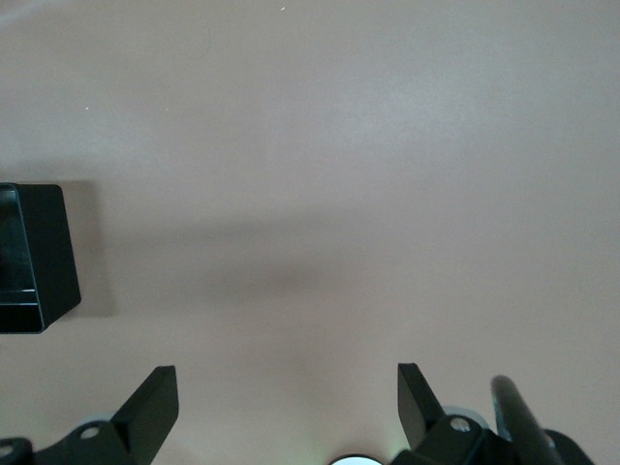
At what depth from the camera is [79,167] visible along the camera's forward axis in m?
0.642

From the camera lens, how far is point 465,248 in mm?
607

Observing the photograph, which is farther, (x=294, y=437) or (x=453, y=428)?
(x=294, y=437)

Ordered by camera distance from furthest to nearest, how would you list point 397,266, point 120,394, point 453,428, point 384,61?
point 120,394
point 397,266
point 384,61
point 453,428

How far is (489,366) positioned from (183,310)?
0.547 meters

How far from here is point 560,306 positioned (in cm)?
61.1

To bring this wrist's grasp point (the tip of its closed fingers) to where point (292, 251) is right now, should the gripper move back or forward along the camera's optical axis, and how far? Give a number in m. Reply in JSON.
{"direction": "forward", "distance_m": 0.472}

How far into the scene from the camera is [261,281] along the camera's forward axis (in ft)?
2.137

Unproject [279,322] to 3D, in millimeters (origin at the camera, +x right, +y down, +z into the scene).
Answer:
(-58, 156, 663)

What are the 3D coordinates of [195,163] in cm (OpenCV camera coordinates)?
(-19.5, -11.8, 62.2)

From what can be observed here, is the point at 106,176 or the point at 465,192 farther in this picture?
the point at 106,176

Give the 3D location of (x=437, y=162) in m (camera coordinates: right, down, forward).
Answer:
(0.196, -0.112, 0.586)

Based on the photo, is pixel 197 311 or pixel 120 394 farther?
pixel 120 394

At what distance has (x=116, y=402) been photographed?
0.729m

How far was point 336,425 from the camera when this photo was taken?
0.692 m

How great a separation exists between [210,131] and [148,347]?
1.360 feet

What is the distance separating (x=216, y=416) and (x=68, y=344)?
31.6cm

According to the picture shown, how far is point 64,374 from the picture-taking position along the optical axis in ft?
2.386

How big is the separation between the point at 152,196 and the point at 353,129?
356mm

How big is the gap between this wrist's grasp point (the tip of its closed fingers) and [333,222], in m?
0.465

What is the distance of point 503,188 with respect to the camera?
0.584 metres

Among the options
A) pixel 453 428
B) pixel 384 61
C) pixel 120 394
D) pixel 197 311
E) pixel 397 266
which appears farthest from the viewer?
pixel 120 394

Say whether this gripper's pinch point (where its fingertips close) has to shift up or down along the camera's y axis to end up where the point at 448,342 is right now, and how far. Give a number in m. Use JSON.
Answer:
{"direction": "down", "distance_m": 0.126}

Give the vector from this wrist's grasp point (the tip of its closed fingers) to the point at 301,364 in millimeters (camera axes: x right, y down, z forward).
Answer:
(-8, 176, 511)

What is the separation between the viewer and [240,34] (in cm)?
57.7

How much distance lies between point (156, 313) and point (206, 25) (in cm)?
49.6

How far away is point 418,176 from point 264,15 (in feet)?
1.125
